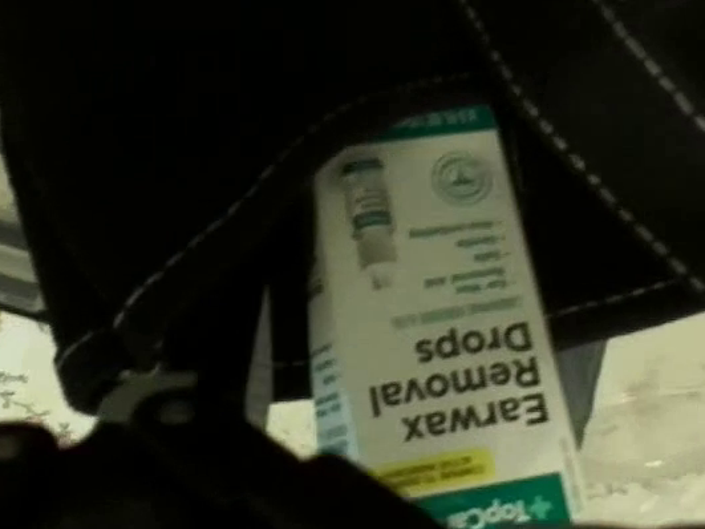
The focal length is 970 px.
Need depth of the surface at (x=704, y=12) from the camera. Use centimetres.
~22.5 cm

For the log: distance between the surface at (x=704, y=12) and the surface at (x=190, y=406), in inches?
~6.6 in

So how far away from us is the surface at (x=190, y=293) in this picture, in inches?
~7.5 in

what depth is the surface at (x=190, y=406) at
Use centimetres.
~11.7 cm

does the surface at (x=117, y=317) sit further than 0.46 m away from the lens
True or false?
false

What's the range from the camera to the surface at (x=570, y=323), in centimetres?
~23.3 cm

